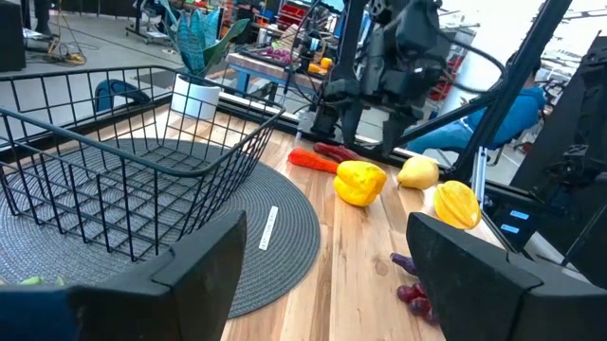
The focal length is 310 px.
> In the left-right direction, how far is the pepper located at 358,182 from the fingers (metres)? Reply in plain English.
My estimate is 0.074 metres to the right.
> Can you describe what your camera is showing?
My open gripper is over a wooden table with a black wire basket on a round grey mat, several colourful produce items, a potted plant, and another robot arm in a busy workshop.
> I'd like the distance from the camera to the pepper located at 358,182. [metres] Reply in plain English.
Somewhere near 0.492 metres.
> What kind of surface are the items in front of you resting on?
They are on a light wooden tabletop, part of which is covered by a round grey mat.
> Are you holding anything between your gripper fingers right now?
No, nothing is held.
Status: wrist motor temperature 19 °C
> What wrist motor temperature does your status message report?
The wrist motor temperature is reported as 19 °C.
